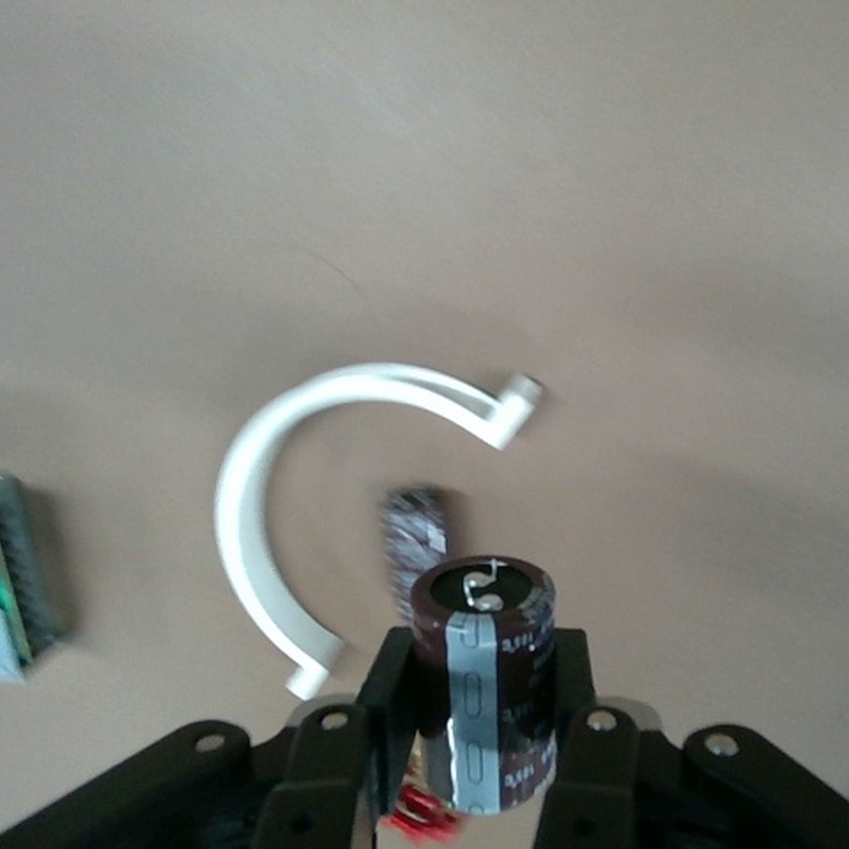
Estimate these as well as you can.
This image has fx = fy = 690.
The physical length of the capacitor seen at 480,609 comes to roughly two inches.
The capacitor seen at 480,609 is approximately one inch in width.
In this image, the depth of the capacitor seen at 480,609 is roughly five inches.
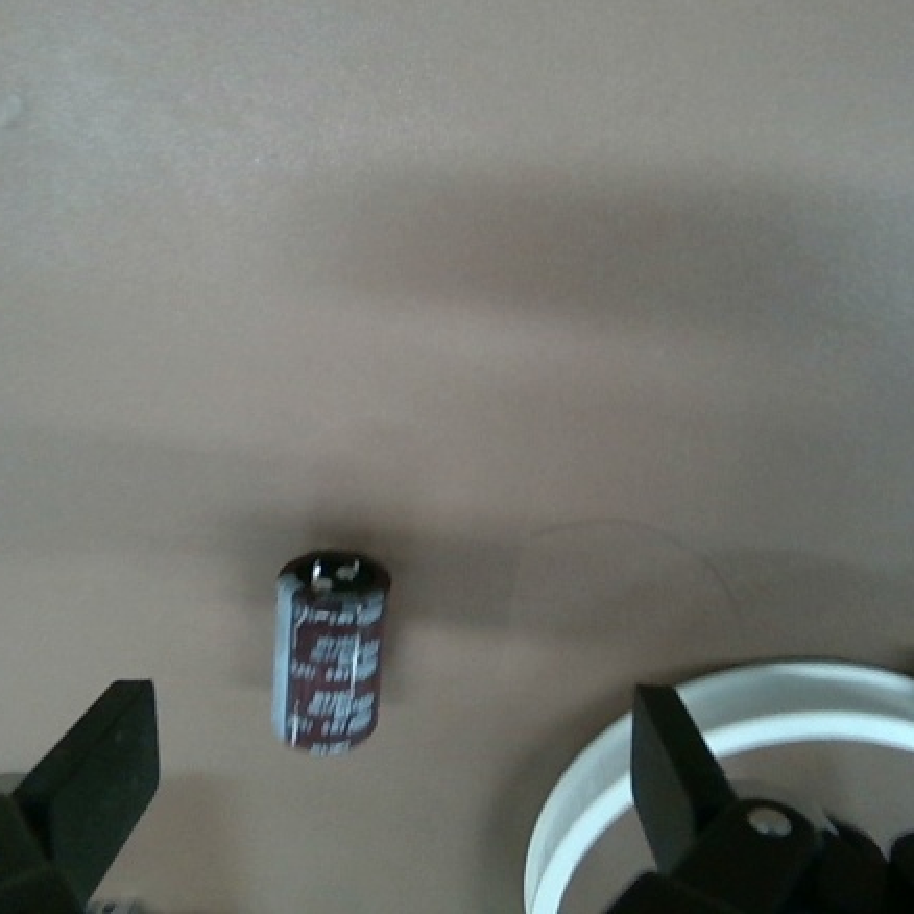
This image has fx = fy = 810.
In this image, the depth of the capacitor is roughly eight inches.
